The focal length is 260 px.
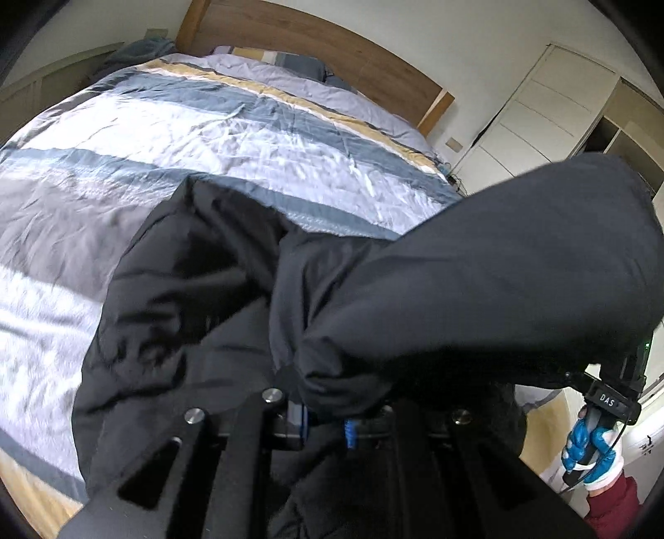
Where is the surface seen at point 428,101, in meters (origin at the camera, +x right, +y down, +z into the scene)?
(0.715, -1.267, 1.406)

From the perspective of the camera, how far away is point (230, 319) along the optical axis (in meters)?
0.18

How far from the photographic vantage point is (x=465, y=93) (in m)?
1.37

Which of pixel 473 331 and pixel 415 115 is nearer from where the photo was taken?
pixel 473 331

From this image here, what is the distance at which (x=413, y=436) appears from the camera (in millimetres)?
57

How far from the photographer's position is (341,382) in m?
0.08

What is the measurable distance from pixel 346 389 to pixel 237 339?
111mm

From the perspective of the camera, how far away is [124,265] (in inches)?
5.71

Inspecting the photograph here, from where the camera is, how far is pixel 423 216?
2.192 feet

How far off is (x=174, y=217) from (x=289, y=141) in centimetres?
50.1

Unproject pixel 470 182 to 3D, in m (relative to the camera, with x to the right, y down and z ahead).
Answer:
(1.184, -0.804, 1.791)

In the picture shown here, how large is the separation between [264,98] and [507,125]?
6.308 feet

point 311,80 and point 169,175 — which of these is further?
point 311,80

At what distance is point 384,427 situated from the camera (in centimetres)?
6.7

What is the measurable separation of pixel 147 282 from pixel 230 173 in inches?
12.06

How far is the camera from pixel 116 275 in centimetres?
14.1

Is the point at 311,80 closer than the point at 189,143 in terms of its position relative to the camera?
No

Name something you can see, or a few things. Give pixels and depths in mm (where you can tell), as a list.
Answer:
- bulky black padded jacket (477,290)
- striped bed (165,137): 370 mm
